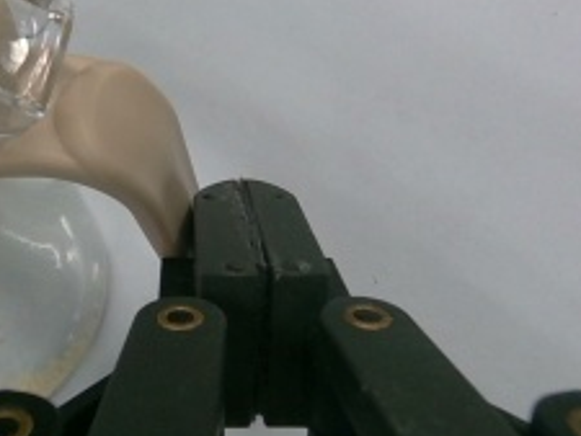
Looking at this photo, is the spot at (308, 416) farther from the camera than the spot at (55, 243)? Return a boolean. False
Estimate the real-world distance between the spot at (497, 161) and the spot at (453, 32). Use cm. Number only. 5.0
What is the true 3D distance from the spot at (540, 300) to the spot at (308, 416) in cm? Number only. 9.2
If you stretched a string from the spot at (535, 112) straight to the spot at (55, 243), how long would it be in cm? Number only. 14.4
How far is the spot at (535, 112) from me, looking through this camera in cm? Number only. 17.6
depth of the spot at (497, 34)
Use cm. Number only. 19.0
